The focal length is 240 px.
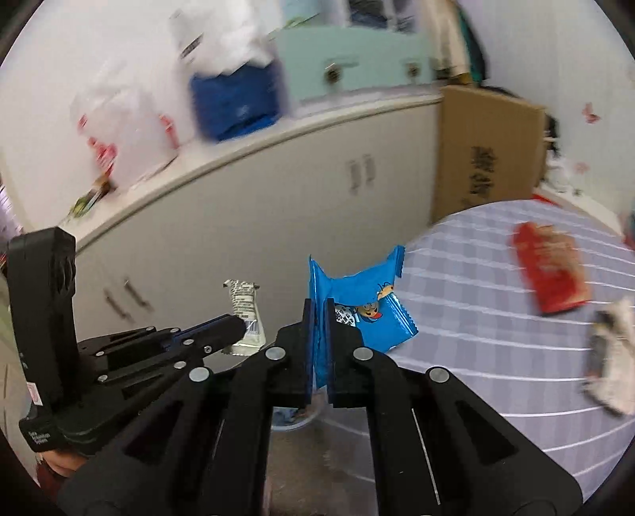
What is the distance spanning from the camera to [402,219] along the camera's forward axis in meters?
1.036

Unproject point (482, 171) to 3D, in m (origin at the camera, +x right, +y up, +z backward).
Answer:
(0.681, 0.303, -0.818)

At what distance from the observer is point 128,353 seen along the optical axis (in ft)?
0.387

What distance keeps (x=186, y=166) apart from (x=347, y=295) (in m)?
0.526

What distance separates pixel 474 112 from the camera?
70.9 centimetres

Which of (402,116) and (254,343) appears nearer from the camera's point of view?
(254,343)

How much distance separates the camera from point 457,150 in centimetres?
87.4

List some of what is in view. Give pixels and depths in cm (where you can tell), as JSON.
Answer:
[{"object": "blue snack wrapper", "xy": [367, 308], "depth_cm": 15.3}, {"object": "red packet", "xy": [550, 272]}, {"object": "striped table", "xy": [476, 357], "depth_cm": 15.7}]

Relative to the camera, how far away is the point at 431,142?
0.917 metres

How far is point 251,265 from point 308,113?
19.03 inches

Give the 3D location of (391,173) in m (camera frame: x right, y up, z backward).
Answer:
(0.266, 0.261, -0.848)

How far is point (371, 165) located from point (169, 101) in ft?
2.569

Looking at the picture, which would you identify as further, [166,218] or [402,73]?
[402,73]

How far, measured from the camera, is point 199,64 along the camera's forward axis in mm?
488

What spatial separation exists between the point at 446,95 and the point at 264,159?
0.797 metres

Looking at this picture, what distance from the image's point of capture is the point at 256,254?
0.664 meters

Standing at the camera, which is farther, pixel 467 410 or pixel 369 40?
pixel 369 40

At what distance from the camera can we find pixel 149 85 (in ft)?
1.917
